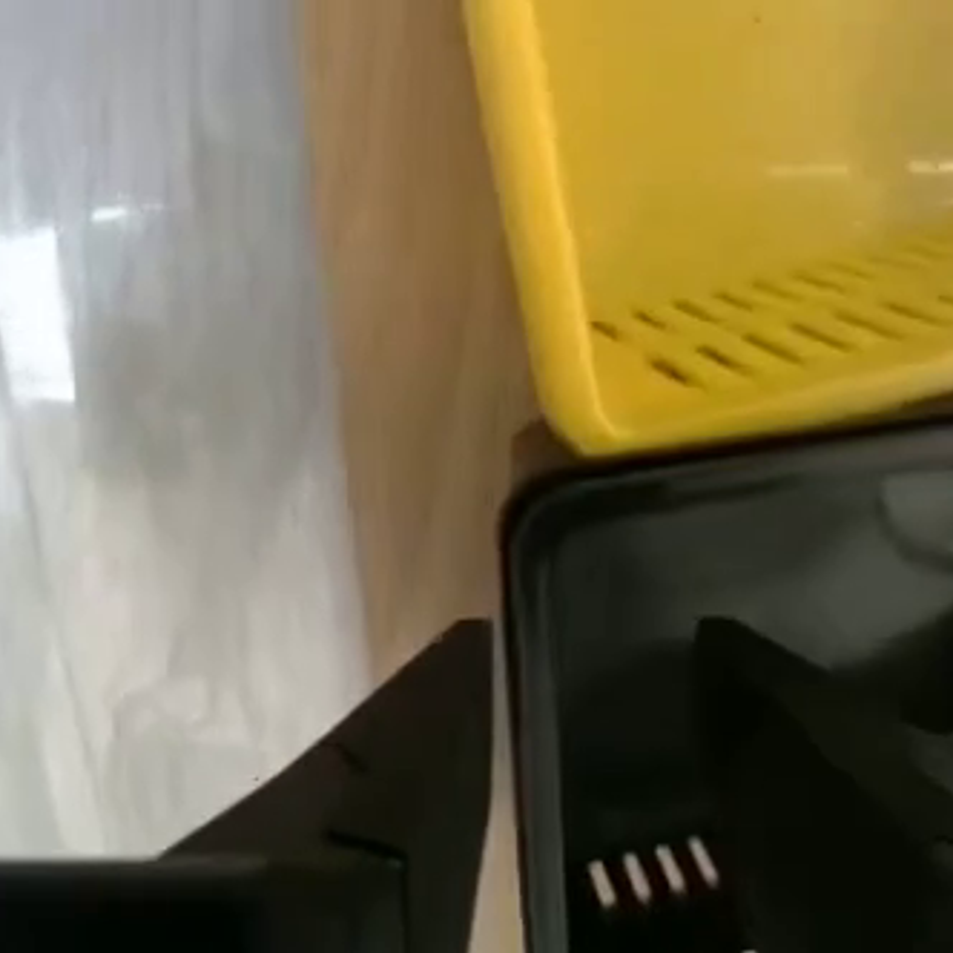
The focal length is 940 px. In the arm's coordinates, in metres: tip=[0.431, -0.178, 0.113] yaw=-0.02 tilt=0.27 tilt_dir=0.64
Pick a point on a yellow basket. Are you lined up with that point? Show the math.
Yellow basket: pixel (862, 202)
Going straight down, the gripper lands at: (470, 501)
Error right in the image ≈ 0.083 m
Error up in the image ≈ 0.068 m
Image right, in the arm's axes = (cos(yaw), sin(yaw)) = (cos(-0.02), sin(-0.02)) = (1.000, -0.020)
Image up, in the arm's axes = (-sin(yaw), cos(yaw)) = (0.020, 1.000)
Move = error right · image right + error up · image up = 0.083 · (1.000, -0.020) + 0.068 · (0.020, 1.000) = (0.084, 0.066) m
Target = tip + move = (0.431, -0.178) + (0.084, 0.066) = (0.515, -0.112) m
Distance to move = √(0.084² + 0.066²) = 0.107 m
Lined up (within 0.02 m)? 0.107 ≥ 0.02, so no
